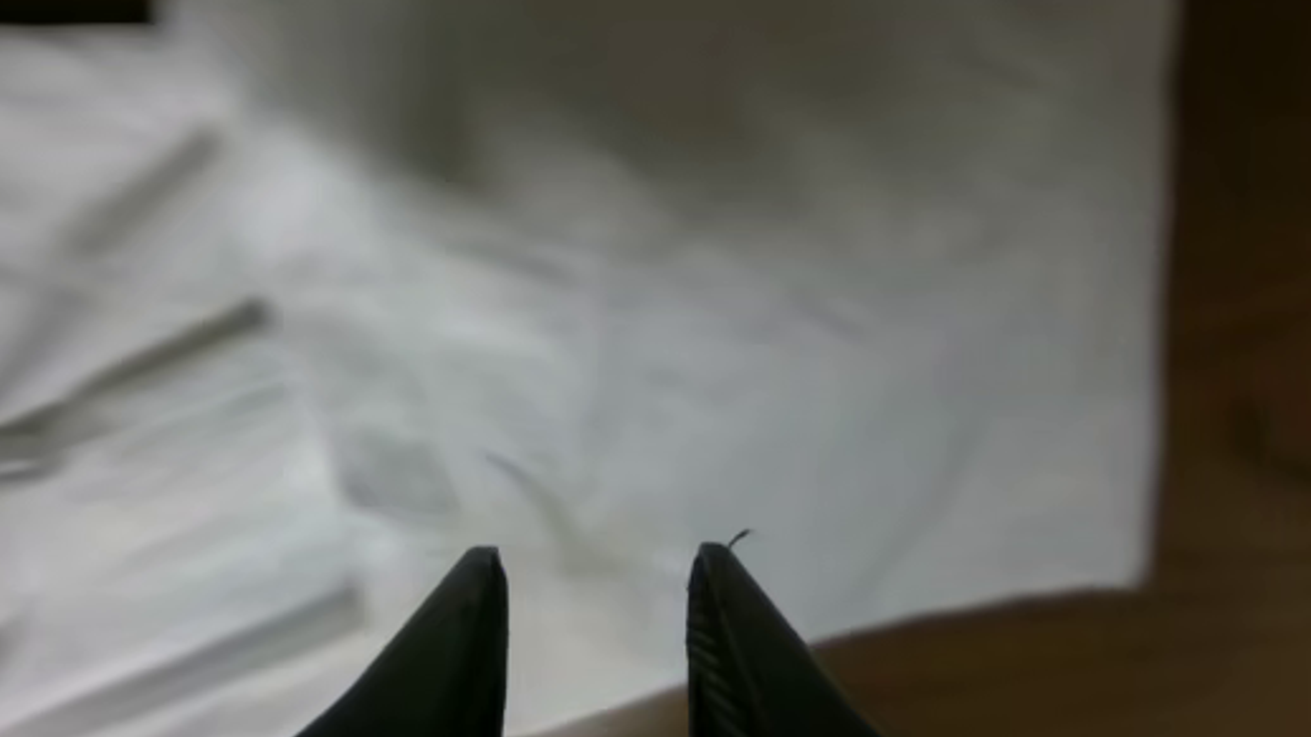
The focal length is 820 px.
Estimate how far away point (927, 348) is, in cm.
20.1
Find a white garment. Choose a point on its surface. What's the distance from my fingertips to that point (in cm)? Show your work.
Where the fingertips would meet: pixel (598, 612), depth ≈ 9.5 cm
White garment: pixel (699, 191), depth ≈ 18.2 cm
Forward = object depth - fingertip depth = 18.2 - 9.5 = 8.7 cm
Right of the fingertips ≈ 2.2 cm
Down from the fingertips ≈ -6.1 cm
Total distance = √(forward² + right² + down²) = √(8.7² + 2.2² + (-6.1)²) = 10.9 cm
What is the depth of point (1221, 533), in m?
0.235
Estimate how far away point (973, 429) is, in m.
0.211
